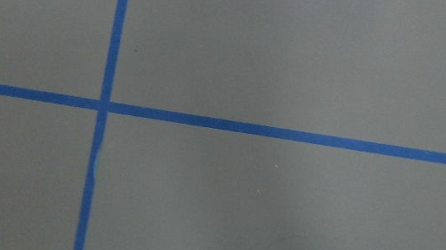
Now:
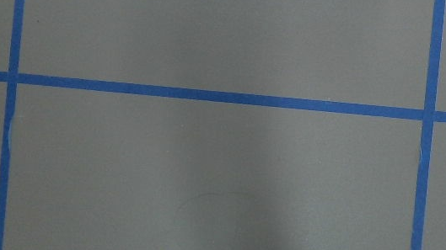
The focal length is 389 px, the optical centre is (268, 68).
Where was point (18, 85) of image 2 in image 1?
[108, 114]
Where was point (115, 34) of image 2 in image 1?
[213, 67]
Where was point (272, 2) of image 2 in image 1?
[377, 46]
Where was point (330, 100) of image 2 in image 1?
[429, 149]
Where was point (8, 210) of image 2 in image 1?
[89, 240]
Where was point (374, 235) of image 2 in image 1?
out of view
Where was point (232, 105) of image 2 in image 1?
[329, 148]
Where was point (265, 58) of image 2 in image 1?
[365, 102]
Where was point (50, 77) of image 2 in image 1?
[141, 106]
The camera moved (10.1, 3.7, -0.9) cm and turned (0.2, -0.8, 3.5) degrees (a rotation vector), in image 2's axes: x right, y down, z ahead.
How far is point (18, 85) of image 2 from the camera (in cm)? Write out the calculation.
Match in image 1: (108, 114)
Lens distortion: small
Corrected for the turn = (108, 114) rotated by (-0.2, 0.8, -3.5) degrees = (117, 125)
Disparity in x = 117 - 18 = 99 px
Pixels from centre = 117 - 268 = -151 px
Depth = (focal length × move right - pixels from centre × move ahead) / disparity = (389 × 10.1 - (-151) × (-0.9)) / 99 = (3928.9 - 135.9) / 99 = 3793 / 99 = 38.3 cm
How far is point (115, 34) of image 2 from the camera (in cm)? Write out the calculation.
Match in image 1: (213, 67)
Lens distortion: small
Corrected for the turn = (213, 67) rotated by (-0.2, 0.8, -3.5) degrees = (219, 72)
Disparity in x = 219 - 115 = 104 px
Pixels from centre = 219 - 268 = -49 px
Depth = (focal length × move right - pixels from centre × move ahead) / disparity = (389 × 10.1 - (-49) × (-0.9)) / 104 = (3928.9 - 44.1) / 104 = 3884.8 / 104 = 37.4 cm
